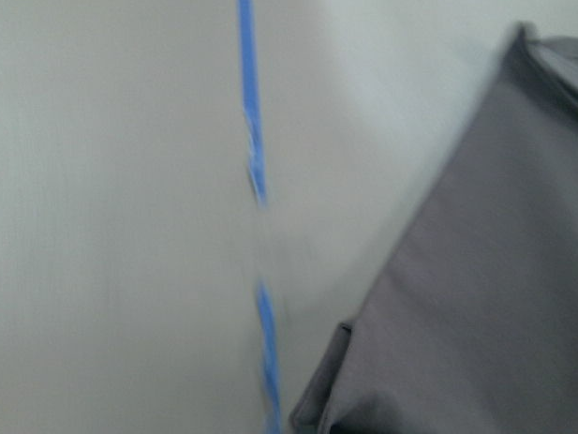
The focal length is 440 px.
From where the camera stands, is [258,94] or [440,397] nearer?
[440,397]

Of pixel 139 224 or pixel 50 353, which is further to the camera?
pixel 139 224

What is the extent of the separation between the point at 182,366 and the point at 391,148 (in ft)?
0.54

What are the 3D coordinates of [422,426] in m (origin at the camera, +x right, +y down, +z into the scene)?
(0.058, 0.091, 0.189)

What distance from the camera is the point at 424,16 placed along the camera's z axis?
29.7 centimetres

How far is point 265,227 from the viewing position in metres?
0.24

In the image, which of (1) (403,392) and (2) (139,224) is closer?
(1) (403,392)

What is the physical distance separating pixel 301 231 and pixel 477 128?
129 mm

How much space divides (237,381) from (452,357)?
10.3 cm

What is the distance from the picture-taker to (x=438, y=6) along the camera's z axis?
11.83 inches

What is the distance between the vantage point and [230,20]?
30.3 centimetres

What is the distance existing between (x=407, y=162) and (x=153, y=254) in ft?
0.49

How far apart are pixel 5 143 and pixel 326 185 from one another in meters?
0.20

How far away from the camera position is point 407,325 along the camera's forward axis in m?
0.21

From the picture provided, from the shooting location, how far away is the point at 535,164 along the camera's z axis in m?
0.25

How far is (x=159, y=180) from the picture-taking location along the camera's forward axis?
0.25 m

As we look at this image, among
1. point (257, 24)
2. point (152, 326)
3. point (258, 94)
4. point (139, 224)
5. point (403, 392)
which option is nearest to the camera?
point (403, 392)

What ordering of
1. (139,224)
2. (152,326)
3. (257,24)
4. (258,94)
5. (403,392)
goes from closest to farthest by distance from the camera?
(403,392), (152,326), (139,224), (258,94), (257,24)

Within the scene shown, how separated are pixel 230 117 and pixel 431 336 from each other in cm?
16.9

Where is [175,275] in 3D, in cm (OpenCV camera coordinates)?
(-5.9, 3.0, 22.8)

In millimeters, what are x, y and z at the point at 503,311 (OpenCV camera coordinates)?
(108, 48, 220)

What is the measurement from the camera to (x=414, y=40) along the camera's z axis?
288 millimetres

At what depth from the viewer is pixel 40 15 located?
31.5 centimetres
